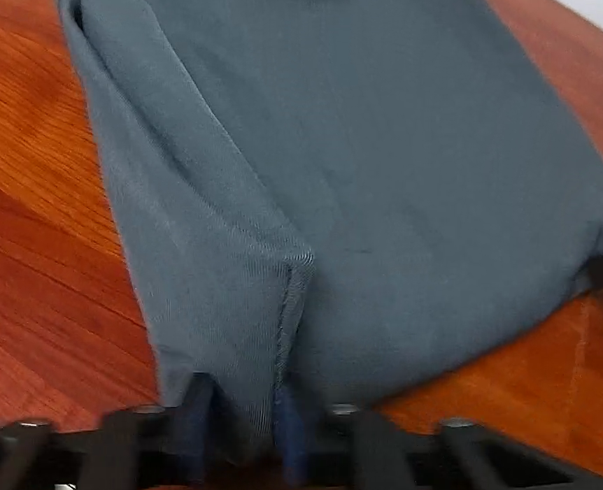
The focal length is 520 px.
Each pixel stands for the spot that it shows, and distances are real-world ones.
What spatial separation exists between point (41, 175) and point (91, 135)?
0.120 ft

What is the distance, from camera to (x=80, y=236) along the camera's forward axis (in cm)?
21.8

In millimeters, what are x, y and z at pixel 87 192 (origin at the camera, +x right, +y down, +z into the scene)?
(-101, -26, 233)

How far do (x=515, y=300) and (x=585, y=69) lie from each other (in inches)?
14.62

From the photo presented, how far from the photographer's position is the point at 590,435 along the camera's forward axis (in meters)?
0.221

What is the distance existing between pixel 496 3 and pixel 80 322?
52.0 cm

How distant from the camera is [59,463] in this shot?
0.271 feet

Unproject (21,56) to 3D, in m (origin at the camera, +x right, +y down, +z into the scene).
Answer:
(-0.175, -0.122, 0.281)

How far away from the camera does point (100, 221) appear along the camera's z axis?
0.225 metres

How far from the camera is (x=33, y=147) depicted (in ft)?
0.790

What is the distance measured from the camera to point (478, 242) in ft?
0.819

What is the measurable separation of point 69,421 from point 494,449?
0.489 feet

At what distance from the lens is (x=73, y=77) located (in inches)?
11.00

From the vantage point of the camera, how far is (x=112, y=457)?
78mm

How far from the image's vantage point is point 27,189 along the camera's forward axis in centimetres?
22.6

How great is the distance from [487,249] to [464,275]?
26 millimetres

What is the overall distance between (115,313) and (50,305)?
2.8 cm

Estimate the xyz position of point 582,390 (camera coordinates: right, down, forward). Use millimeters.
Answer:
(147, 73, 235)
